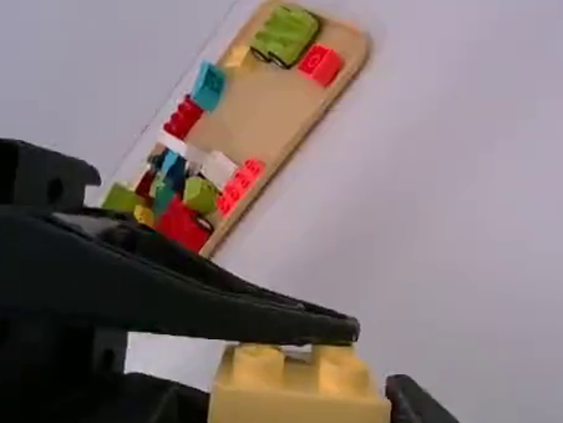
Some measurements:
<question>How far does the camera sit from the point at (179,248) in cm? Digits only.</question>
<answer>14</answer>
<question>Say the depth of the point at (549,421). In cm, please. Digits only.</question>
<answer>23</answer>
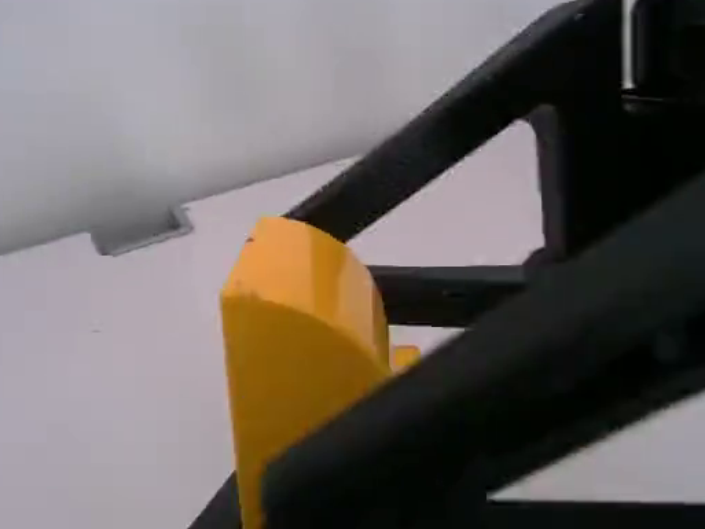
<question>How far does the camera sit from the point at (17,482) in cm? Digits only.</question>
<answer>25</answer>
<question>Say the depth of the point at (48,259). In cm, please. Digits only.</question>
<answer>35</answer>
